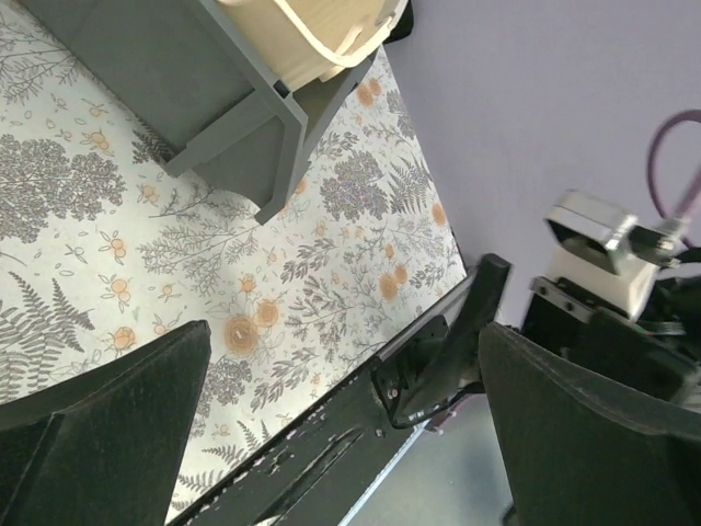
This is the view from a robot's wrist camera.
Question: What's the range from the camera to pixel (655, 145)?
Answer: ~69.2 cm

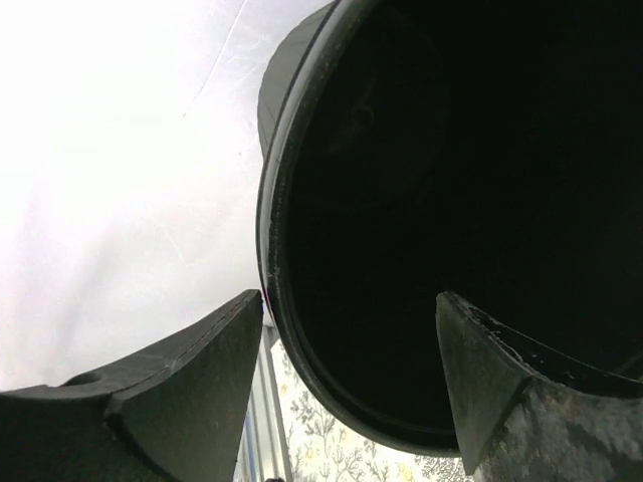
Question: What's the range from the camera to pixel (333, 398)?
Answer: ~14.6 cm

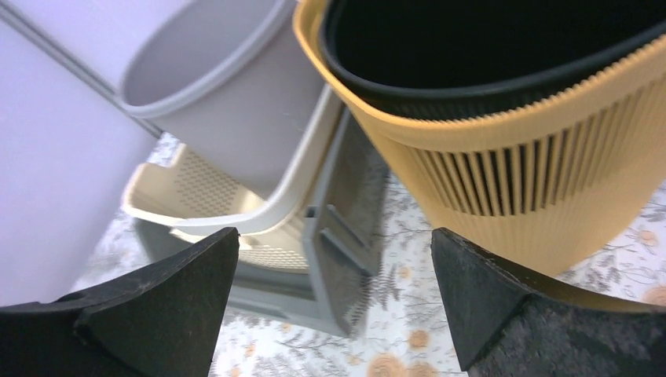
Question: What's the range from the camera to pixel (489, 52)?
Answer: ~33.3 cm

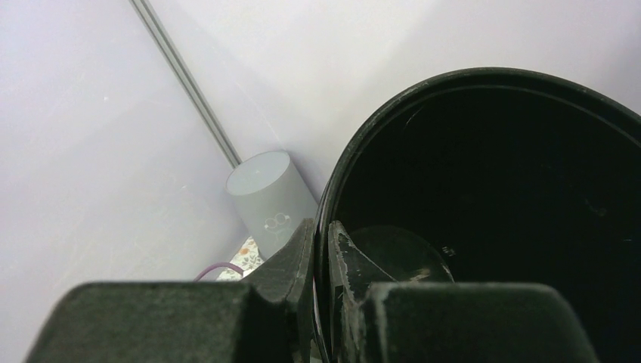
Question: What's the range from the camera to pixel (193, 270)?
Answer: ~100.8 cm

